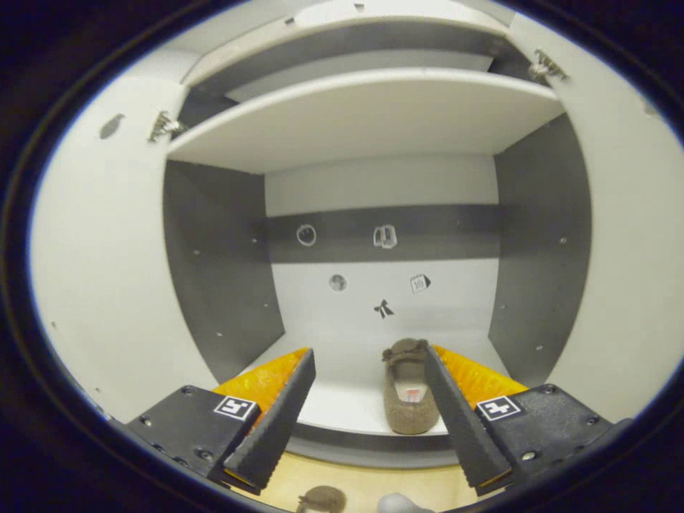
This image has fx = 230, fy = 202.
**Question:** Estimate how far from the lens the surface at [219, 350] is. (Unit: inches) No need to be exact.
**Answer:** approximately 13 inches

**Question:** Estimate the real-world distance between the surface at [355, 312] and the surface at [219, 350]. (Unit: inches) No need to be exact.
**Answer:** approximately 12 inches

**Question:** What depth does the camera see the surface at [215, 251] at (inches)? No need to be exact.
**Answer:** approximately 14 inches

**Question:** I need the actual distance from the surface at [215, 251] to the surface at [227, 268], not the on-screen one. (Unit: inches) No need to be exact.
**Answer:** approximately 2 inches

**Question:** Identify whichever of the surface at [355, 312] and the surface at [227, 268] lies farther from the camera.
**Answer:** the surface at [355, 312]

